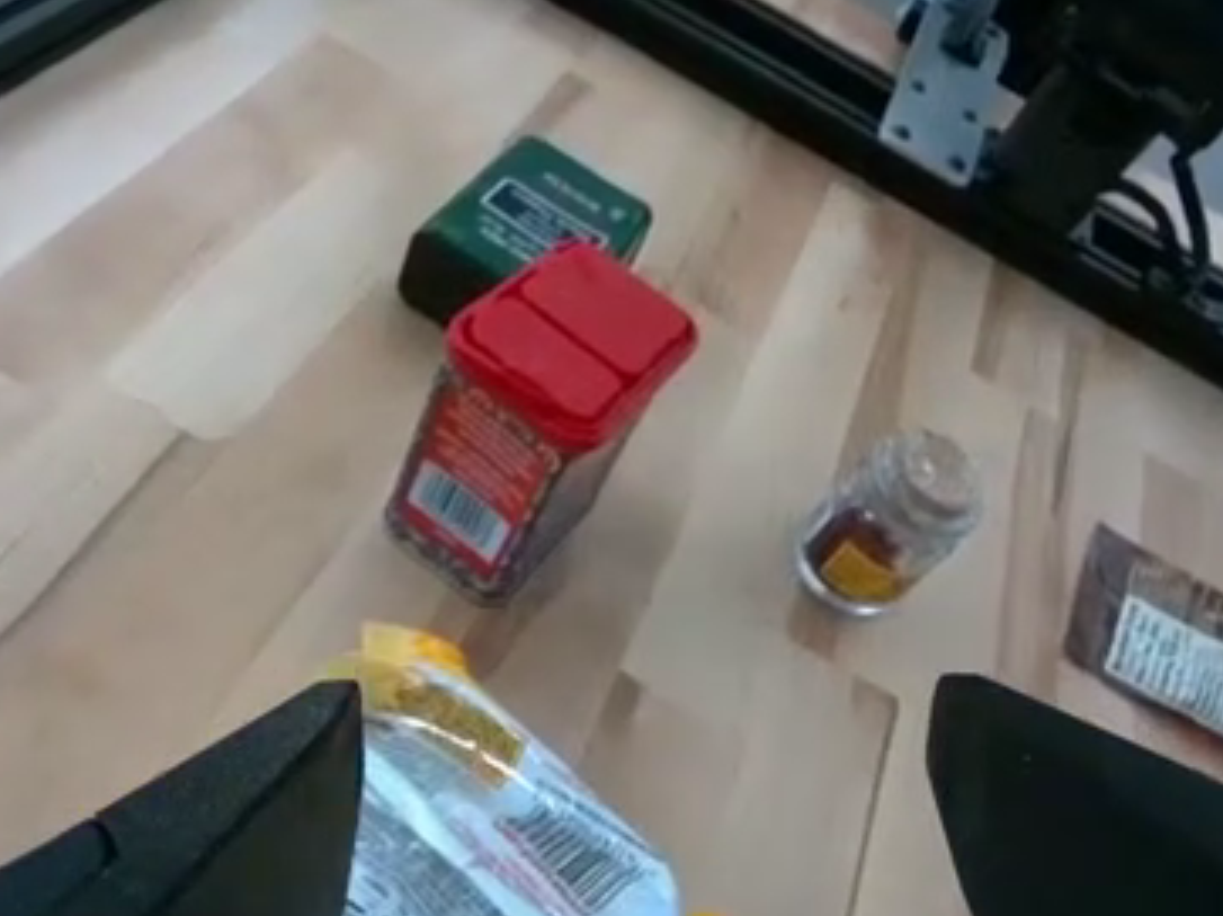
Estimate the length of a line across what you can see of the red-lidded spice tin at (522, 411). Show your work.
Physical size ≈ 9.9 cm
Edge pixels: (426, 560), (618, 265)
Size in pixels = sqrt((618 - 426)^2 + (560 - 265)^2) = 352 px
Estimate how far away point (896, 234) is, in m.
0.51
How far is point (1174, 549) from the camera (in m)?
0.45
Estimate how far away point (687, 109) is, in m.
0.51
